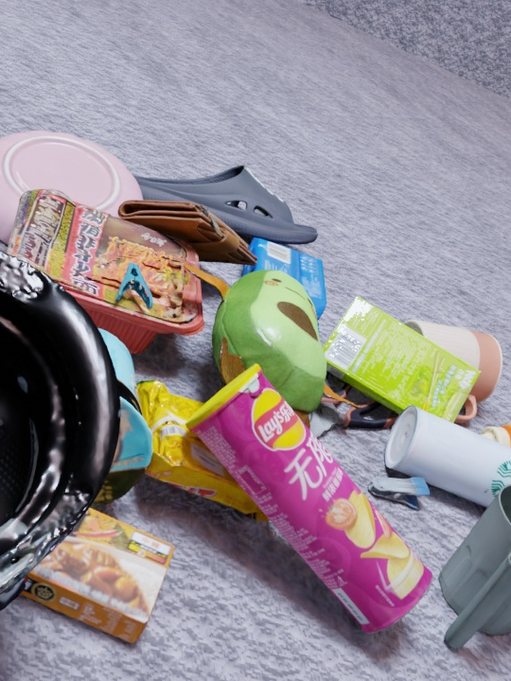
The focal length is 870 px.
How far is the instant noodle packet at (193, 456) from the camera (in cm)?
70.7
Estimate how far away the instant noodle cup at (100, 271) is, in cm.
82.9
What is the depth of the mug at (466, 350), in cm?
99.2
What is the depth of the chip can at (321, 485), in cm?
65.7
